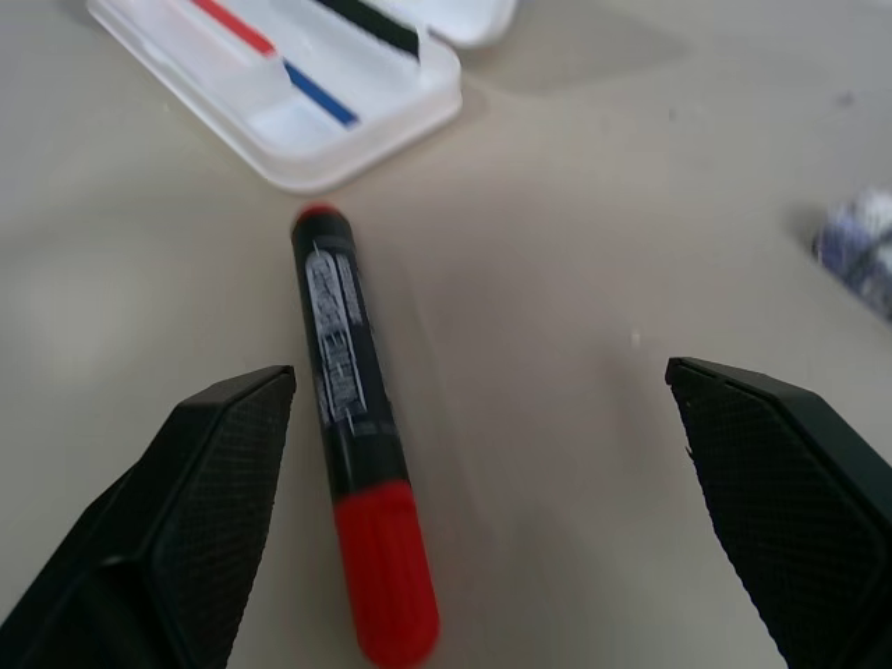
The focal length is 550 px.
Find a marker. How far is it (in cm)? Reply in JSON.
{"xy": [377, 516], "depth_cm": 11.3}
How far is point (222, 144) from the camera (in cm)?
20.0
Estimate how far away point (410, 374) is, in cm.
15.2
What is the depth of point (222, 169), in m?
0.195
